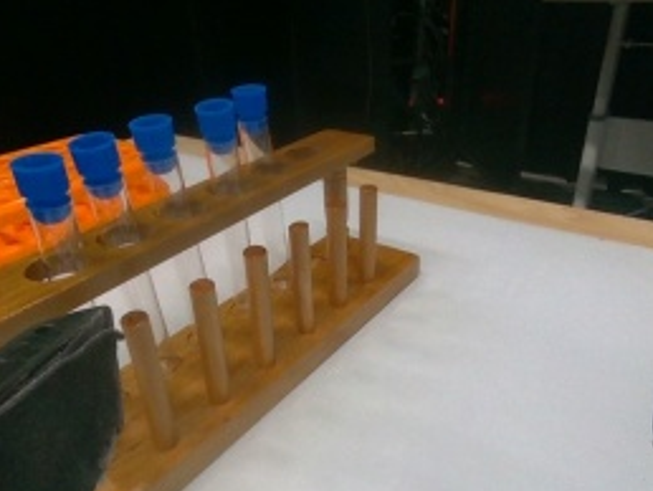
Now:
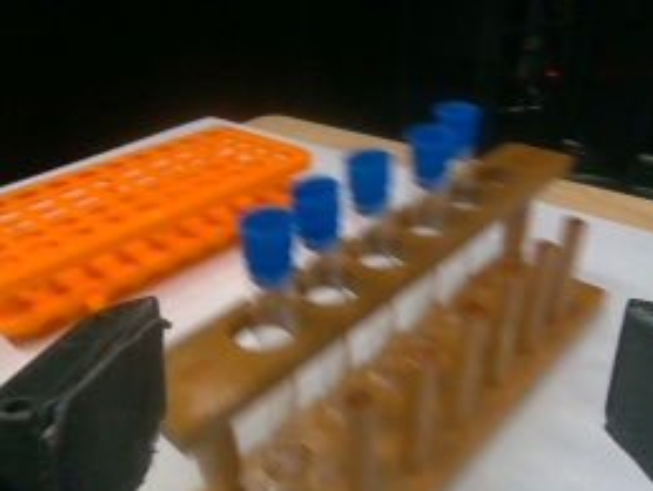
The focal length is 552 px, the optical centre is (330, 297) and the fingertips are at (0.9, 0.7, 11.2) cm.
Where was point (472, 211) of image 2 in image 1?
[270, 178]
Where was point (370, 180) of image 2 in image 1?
[156, 139]
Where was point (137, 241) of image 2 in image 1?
out of view
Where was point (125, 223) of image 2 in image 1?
out of view
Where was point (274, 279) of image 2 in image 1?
[57, 216]
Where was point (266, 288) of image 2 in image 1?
[49, 223]
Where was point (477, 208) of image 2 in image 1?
[275, 177]
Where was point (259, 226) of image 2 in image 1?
[29, 164]
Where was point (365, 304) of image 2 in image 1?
[157, 247]
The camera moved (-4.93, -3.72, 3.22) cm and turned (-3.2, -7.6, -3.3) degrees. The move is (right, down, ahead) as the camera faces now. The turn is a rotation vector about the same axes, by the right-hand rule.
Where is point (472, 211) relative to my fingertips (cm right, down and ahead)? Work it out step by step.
Match in image 1: (270, 178)
Lens distortion: small
Corrected for the turn = (270, 178) rotated by (3.2, 7.6, 3.3) degrees = (351, 145)
Disparity in x = 351 - 472 = -121 px
Pixels from centre = 351 - 330 = 21 px
Depth = (focal length * move right - pixels from centre * move ahead) / disparity = (552 * (-4.93) - 21 * 3.22) / (-121) = (-2721.36 - 67.62) / (-121) = -2788.98 / (-121) = 23.0 cm
Right of the camera = (x - centre x) * depth / focal length = (472 - 330) * 23.0 / 552 = 5.9 cm
Down from the camera = (y - centre y) * depth / focal length = (211 - 297) * 23.0 / 552 = -3.6 cm
From the fingertips = (right, down, depth) - fingertips = (5.9, -3.6, 23.0) - (0.9, 0.7, 11.2) = (5.0, -4.3, 11.8) cm
Between the fingers? no
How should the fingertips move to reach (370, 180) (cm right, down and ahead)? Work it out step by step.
Match in image 1: (156, 139)
Lens distortion: small
Corrected for the turn = (156, 139) rotated by (3.2, 7.6, 3.3) degrees = (241, 103)
Disparity in x = 241 - 370 = -129 px
Pixels from centre = 241 - 330 = -89 px
Depth = (focal length * move right - pixels from centre * move ahead) / disparity = (552 * (-4.93) - (-89) * 3.22) / (-129) = (-2721.36 - (-286.58)) / (-129) = -2434.78 / (-129) = 18.9 cm
Right of the camera = (x - centre x) * depth / focal length = (370 - 330) * 18.9 / 552 = 1.4 cm
Down from the camera = (y - centre y) * depth / focal length = (180 - 297) * 18.9 / 552 = -4.0 cm
From the fingertips = (right, down, depth) - fingertips = (1.4, -4.0, 18.9) - (0.9, 0.7, 11.2) = (0.5, -4.7, 7.7) cm
Between the fingers? no
